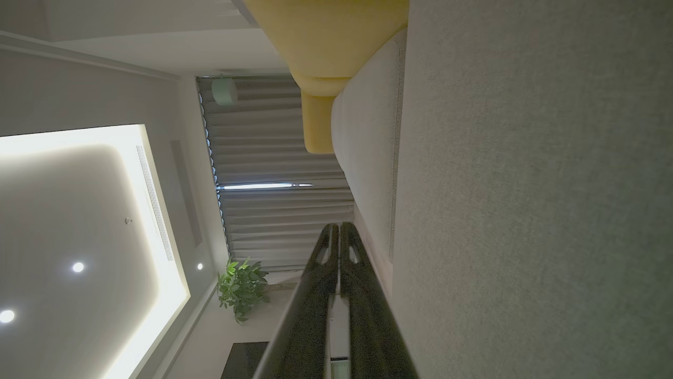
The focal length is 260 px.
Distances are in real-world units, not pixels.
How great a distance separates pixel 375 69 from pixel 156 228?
10.084ft

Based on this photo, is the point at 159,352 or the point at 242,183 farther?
the point at 242,183

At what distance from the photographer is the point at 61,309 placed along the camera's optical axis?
174.6 cm

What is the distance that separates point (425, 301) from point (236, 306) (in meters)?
3.509

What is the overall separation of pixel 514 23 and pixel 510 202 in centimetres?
10.5

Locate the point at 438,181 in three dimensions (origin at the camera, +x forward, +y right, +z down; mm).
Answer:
(248, 97, -28)

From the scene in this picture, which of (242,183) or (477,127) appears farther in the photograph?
(242,183)

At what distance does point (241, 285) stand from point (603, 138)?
3.590 metres

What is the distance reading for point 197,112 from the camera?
340.8 centimetres

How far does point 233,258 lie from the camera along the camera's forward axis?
4183 mm

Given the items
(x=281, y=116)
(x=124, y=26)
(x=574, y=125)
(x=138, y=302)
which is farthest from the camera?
(x=281, y=116)

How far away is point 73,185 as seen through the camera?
6.121 ft

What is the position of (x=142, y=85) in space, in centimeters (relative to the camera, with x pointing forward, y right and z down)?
(267.3, -205.4, -133.3)

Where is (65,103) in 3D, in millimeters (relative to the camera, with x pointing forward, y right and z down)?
(1842, -2036, -804)

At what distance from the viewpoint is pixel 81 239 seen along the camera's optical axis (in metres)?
1.937

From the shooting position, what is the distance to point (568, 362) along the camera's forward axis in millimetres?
124

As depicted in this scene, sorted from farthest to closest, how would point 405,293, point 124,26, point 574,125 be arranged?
point 124,26
point 405,293
point 574,125

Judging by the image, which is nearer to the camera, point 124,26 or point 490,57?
point 490,57

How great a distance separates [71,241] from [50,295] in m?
0.392

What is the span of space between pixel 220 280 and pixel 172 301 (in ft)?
2.011

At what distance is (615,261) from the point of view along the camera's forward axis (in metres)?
0.103

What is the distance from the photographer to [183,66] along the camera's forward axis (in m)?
2.600

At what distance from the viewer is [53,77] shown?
5.687 ft
